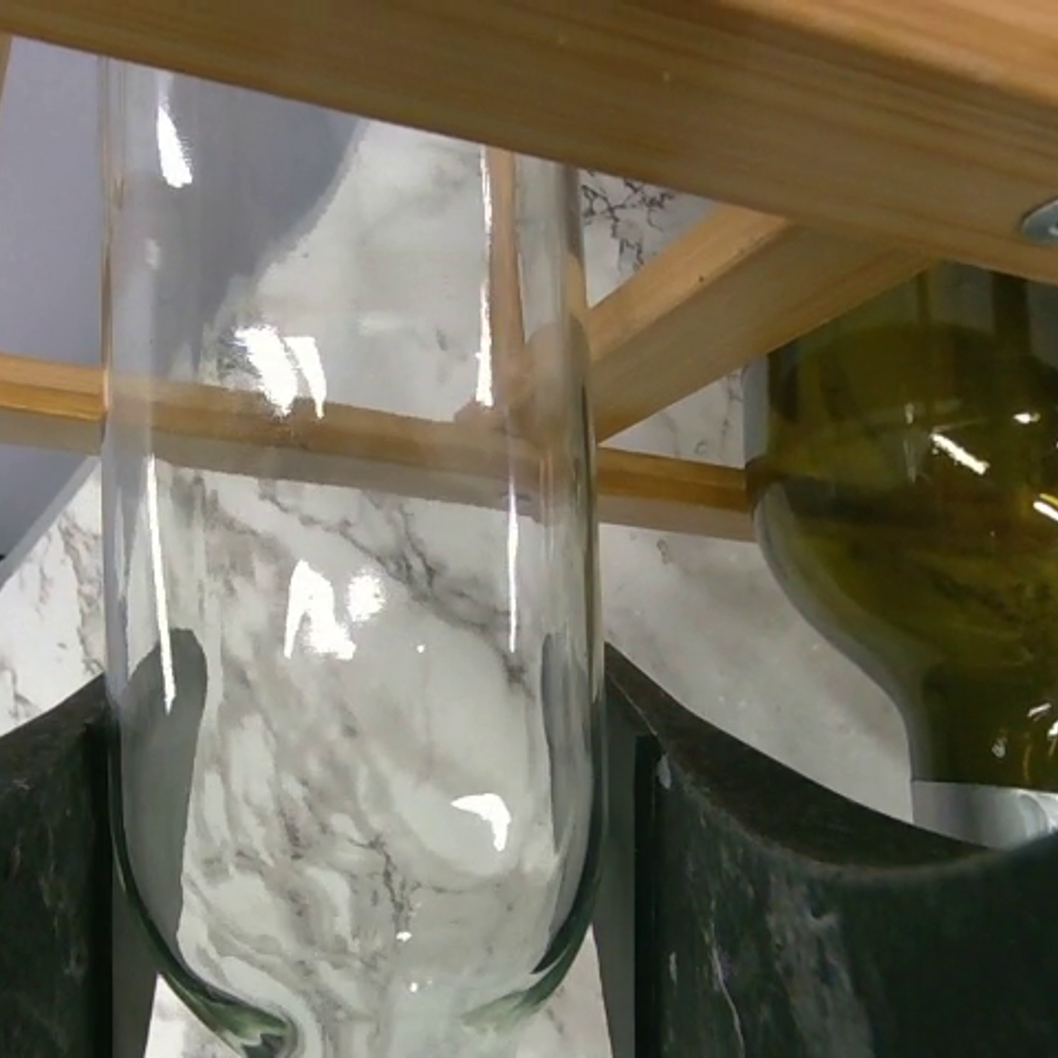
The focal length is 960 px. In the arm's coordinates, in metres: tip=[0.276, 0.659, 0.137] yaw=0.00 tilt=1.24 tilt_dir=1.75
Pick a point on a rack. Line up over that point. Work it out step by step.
Rack: at (884, 120)
Where the gripper would land: (386, 656)
Gap right in the picture: about 0.077 m
Gap up in the picture: about 0.021 m
Picture right, in the arm's axes = (cos(yaw), sin(yaw)) = (cos(0.00), sin(0.00)) = (1.000, 0.000)
Picture up, in the arm's axes = (-sin(yaw), cos(yaw)) = (0.000, 1.000)
Move = gap right * picture right + gap up * picture up = 0.077 * (1.000, 0.000) + 0.021 * (0.000, 1.000) = (0.077, 0.021) m
Goal = tip + move = (0.276, 0.659) + (0.077, 0.021) = (0.353, 0.680) m
Distance to move = sqrt(0.077^2 + 0.021^2) = 0.080 m
Lined up already (within 0.02 m)? 0.080 >= 0.02, so no
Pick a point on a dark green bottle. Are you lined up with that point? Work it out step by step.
Dark green bottle: at (1041, 450)
Where the gripper would land: (386, 656)
Gap right in the picture: about 0.092 m
Gap up in the picture: about 0.019 m
Picture right, in the arm's axes = (cos(yaw), sin(yaw)) = (cos(0.00), sin(0.00)) = (1.000, 0.000)
Picture up, in the arm's axes = (-sin(yaw), cos(yaw)) = (0.000, 1.000)
Move = gap right * picture right + gap up * picture up = 0.092 * (1.000, 0.000) + 0.019 * (0.000, 1.000) = (0.092, 0.019) m
Goal = tip + move = (0.276, 0.659) + (0.092, 0.019) = (0.368, 0.678) m
Distance to move = sqrt(0.092^2 + 0.019^2) = 0.094 m
Lined up (within 0.02 m)? 0.094 >= 0.02, so no
